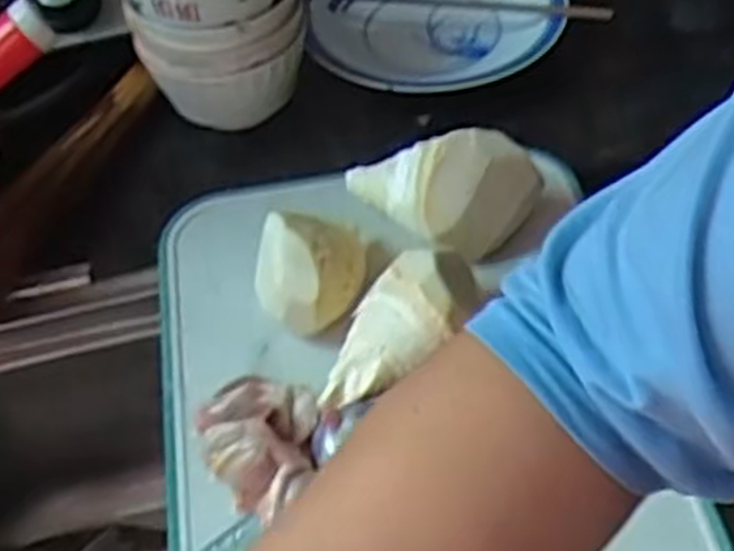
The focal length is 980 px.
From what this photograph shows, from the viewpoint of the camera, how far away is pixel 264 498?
1.650 feet

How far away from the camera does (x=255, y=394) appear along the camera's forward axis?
542mm

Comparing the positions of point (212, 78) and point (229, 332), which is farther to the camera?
point (212, 78)

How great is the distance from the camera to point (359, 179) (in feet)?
2.061

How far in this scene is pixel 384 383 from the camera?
0.517 metres

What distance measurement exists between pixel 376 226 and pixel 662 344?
37.9 centimetres

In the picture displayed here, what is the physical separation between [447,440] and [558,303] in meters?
0.056

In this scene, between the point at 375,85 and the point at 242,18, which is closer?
the point at 242,18

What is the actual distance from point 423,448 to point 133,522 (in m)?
0.469

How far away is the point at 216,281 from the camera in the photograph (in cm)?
60.6

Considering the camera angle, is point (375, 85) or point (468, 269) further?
point (375, 85)

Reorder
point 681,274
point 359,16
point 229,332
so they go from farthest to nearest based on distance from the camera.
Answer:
point 359,16 → point 229,332 → point 681,274

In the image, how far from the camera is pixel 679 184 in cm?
28.4

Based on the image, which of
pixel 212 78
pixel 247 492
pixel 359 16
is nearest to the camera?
pixel 247 492

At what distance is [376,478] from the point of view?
0.294 meters

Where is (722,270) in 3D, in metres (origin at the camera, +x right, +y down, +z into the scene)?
(0.096, -0.001, 0.260)

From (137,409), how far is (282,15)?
0.959 ft

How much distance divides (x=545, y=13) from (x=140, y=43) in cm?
29.1

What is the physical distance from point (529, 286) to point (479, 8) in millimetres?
471

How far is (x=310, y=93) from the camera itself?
68.5 cm

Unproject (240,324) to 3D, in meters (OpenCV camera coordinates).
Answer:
(-0.076, 0.030, 0.597)

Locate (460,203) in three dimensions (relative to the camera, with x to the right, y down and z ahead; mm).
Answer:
(56, -43, 580)

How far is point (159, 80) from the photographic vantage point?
2.201 ft
